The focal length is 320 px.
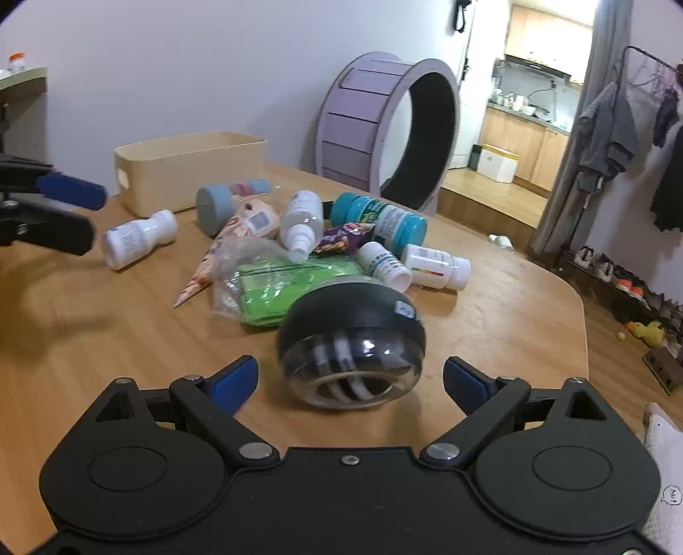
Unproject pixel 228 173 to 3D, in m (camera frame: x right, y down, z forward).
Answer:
(-0.151, -0.136, 0.360)

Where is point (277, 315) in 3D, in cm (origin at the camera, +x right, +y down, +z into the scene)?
(-4.5, 2.0, 19.5)

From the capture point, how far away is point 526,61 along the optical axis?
8.020ft

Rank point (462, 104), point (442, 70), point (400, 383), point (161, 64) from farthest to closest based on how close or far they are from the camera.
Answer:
point (462, 104) → point (442, 70) → point (161, 64) → point (400, 383)

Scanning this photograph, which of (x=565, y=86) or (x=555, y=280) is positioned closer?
(x=555, y=280)

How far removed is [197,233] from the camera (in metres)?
0.30

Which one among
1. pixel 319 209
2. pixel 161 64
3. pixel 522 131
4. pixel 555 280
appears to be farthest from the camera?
pixel 522 131

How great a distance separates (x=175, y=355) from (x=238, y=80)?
103.7 centimetres

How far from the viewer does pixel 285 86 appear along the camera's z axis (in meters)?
1.02

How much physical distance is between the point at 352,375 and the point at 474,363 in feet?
0.40

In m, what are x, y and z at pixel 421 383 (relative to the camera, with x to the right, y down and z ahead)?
(0.044, 0.061, 0.186)

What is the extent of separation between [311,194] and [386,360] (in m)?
0.24

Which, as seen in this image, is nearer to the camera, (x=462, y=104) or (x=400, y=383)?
(x=400, y=383)

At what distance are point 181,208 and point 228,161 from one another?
0.08 m

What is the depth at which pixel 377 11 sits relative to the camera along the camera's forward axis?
109.8 cm

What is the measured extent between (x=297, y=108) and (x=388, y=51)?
0.67m

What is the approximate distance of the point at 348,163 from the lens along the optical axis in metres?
1.12

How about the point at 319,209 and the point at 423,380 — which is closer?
the point at 423,380

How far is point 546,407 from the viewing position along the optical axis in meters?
0.08

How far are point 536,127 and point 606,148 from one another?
6.395 feet

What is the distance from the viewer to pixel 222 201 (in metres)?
0.27

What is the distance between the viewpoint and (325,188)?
0.46 meters

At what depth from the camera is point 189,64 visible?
700mm
